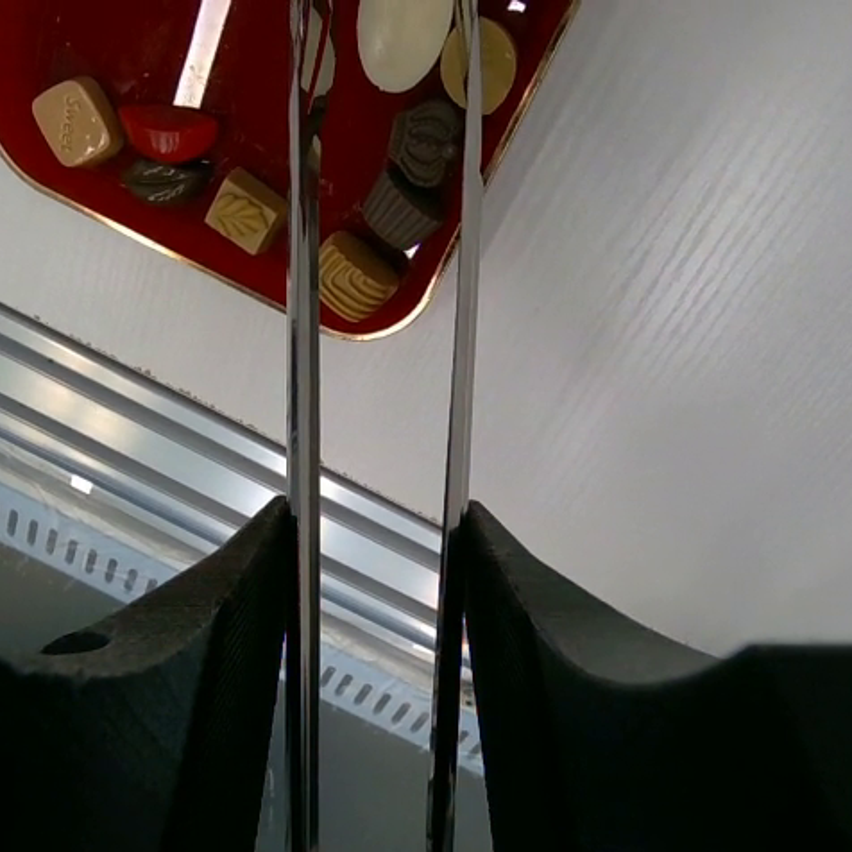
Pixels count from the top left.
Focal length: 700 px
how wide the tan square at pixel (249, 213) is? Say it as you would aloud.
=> One inch.
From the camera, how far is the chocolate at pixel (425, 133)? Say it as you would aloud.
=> Eight inches.
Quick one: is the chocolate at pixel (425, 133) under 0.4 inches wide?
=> No.
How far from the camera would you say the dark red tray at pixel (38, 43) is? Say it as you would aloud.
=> Nine inches.
